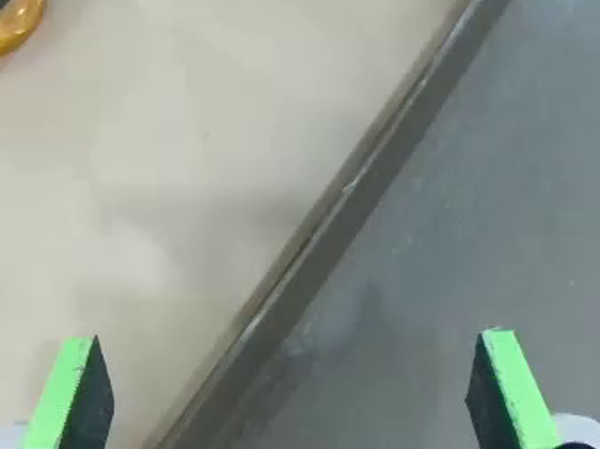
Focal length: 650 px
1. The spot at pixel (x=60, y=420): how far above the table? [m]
About 0.135 m
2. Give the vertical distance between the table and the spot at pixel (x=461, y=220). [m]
About 0.000 m
